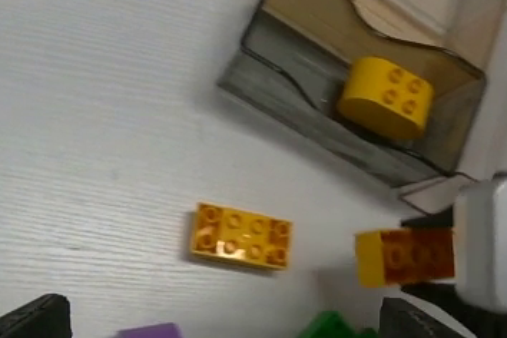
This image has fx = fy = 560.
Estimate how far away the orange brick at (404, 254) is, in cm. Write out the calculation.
Real size ≈ 3.1 cm
Edges: (403, 227), (407, 284)
Size in pixels = √((407 - 403)² + (284 - 227)²) = 57 px
Depth = focal length × real size / size in pixels = 560 × 3.1 / 57 = 30.5 cm
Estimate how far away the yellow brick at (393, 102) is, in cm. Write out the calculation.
Real size ≈ 6.2 cm
Edges: (347, 79), (428, 120)
Size in pixels = √((428 - 347)² + (120 - 79)²) = 91 px
Depth = focal length × real size / size in pixels = 560 × 6.2 / 91 = 38.2 cm
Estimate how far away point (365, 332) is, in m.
0.379
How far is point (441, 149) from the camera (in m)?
0.379
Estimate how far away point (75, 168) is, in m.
0.338
